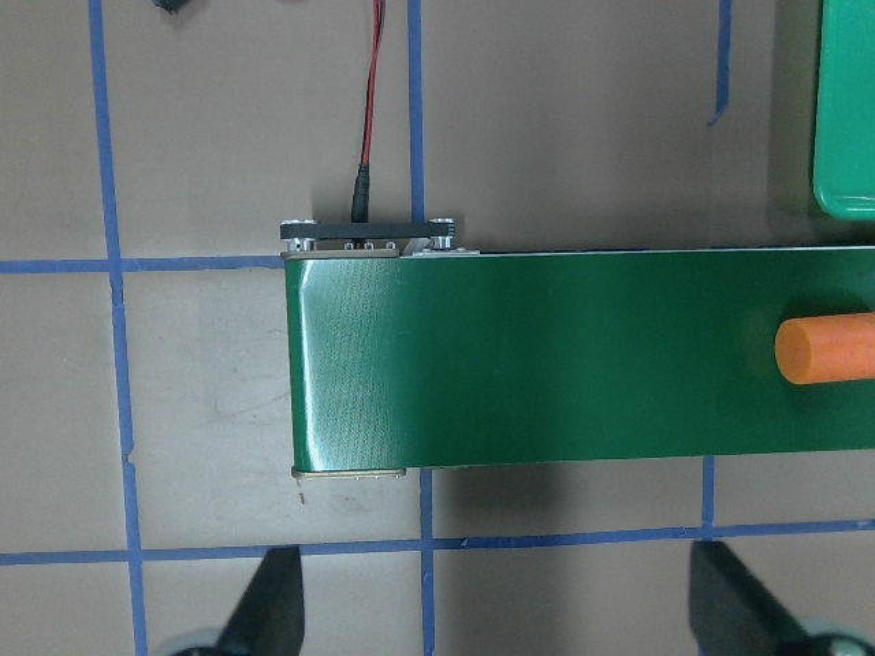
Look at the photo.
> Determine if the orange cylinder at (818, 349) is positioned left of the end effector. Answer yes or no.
No
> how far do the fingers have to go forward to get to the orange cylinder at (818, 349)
26.8 cm
